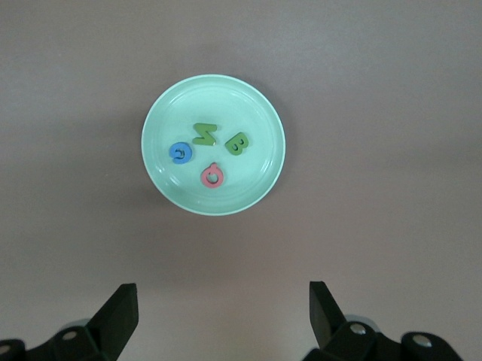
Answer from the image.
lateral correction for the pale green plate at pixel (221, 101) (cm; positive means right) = -1.6
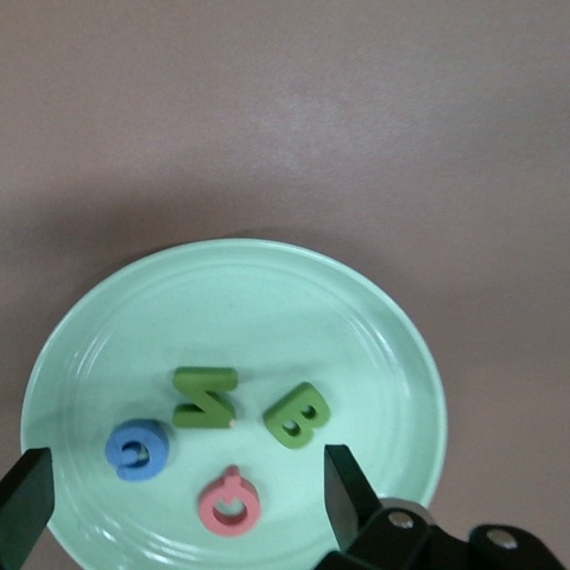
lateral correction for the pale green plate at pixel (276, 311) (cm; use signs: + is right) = +3.9
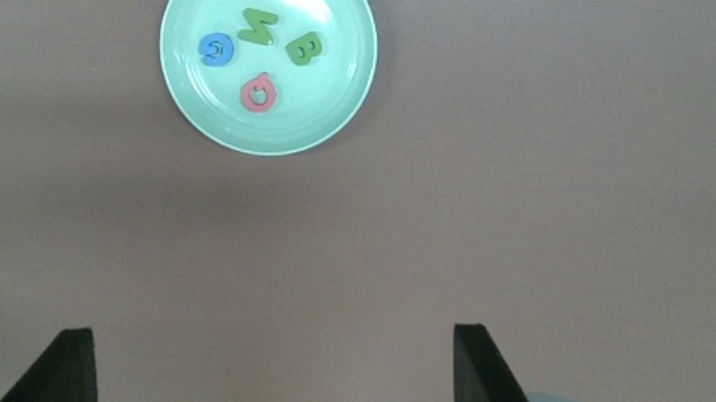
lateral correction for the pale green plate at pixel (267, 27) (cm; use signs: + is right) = -2.9
